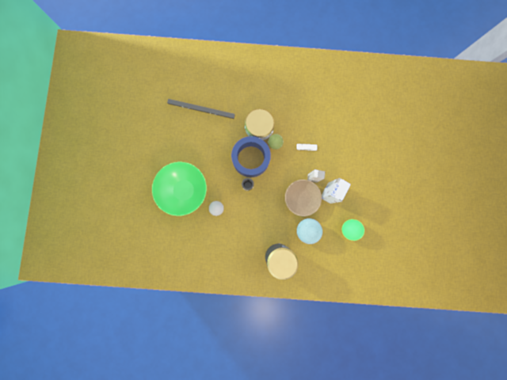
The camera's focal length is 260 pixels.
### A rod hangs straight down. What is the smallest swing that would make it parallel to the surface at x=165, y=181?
About 50°.

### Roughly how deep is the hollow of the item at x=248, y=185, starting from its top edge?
About 1.7 inches.

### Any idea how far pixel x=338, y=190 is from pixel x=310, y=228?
About 4.7 inches.

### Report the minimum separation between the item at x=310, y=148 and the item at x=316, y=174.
About 2.8 inches.

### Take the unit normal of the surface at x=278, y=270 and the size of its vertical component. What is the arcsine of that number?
About 90°.

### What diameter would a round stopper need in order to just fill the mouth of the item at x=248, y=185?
About 1.0 inches.

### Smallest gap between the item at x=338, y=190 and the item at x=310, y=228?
About 2.7 inches.

